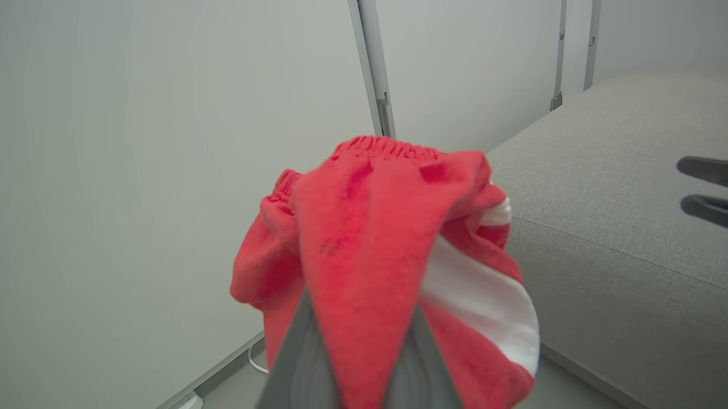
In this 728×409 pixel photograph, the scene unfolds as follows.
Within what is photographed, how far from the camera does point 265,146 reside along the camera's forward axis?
575 millimetres

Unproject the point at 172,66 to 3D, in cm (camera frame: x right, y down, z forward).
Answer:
(-31.6, -21.0, 44.6)

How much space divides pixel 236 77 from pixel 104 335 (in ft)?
1.75

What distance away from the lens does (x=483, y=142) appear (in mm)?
1085

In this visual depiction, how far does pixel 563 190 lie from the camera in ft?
1.42

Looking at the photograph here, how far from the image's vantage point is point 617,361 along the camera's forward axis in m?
0.36

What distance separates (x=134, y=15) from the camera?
1.311 ft

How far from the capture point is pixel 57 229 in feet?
1.32

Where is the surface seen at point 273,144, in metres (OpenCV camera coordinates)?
(-0.190, -0.104, 0.585)

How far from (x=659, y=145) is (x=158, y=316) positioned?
3.171 ft

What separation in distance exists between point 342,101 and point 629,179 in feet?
1.82

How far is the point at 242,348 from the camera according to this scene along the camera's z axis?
0.66 metres

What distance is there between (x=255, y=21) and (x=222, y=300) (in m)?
0.57

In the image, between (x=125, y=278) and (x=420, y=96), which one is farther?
(x=420, y=96)

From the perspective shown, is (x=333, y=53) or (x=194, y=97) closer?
(x=194, y=97)

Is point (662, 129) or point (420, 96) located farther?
point (420, 96)

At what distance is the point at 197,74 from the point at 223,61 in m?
0.05

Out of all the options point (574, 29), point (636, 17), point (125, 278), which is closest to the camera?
point (125, 278)

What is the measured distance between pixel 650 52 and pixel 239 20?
1.46 metres

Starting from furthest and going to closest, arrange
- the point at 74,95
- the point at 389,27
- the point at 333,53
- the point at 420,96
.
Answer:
the point at 420,96
the point at 389,27
the point at 333,53
the point at 74,95

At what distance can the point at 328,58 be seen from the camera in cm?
61.0

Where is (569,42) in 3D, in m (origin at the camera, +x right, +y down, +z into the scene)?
(0.948, -0.700, 1.245)

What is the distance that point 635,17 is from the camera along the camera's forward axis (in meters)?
1.01
